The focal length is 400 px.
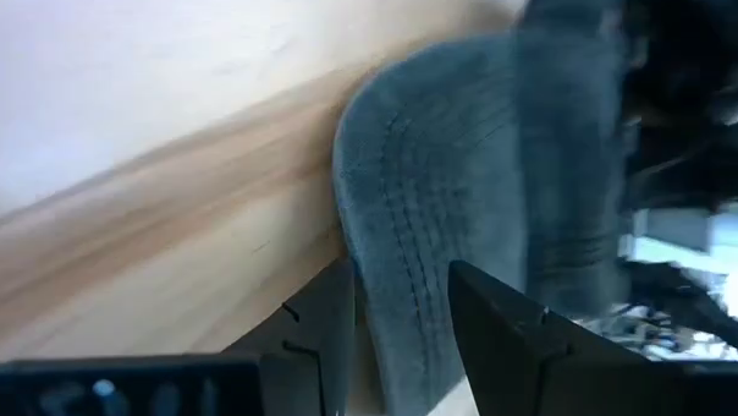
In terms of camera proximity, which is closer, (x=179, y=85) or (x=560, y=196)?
(x=179, y=85)

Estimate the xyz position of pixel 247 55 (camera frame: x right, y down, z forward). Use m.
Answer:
(-0.036, -0.044, 0.115)

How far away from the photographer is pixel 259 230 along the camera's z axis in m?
0.126

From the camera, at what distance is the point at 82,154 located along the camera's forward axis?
0.281 ft

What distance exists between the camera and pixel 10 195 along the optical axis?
0.077 m

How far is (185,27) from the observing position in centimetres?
10.0

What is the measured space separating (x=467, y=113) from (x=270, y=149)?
0.081 meters

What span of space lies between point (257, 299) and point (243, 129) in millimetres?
54

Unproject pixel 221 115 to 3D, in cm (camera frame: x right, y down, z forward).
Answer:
(-4.1, -2.6, 11.1)

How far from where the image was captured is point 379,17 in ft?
0.528

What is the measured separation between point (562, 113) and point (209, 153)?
0.148 meters

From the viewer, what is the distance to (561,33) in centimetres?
17.0

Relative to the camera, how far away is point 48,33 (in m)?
0.078

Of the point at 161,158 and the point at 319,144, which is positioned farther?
the point at 319,144

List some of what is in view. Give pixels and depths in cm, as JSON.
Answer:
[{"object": "brim", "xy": [397, 247], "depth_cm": 14.0}]

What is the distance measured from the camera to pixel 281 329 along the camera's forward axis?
67 mm

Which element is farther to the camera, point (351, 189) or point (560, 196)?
point (560, 196)

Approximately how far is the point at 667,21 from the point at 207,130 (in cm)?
22.4
